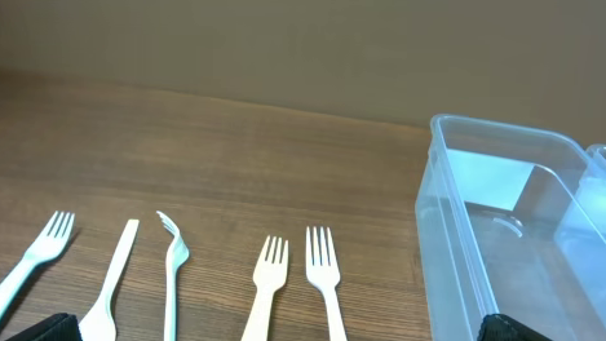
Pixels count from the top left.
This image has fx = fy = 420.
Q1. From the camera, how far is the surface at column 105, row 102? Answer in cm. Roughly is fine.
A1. 56 cm.

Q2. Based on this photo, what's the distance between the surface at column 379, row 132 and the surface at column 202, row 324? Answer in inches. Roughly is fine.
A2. About 15 in, straight-line.

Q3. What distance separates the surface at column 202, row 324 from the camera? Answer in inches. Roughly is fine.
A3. 11 in or so.

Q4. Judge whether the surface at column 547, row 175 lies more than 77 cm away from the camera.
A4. no

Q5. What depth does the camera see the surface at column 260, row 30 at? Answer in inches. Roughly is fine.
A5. I'd say 22 in.

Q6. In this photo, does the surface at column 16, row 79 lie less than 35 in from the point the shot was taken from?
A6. yes

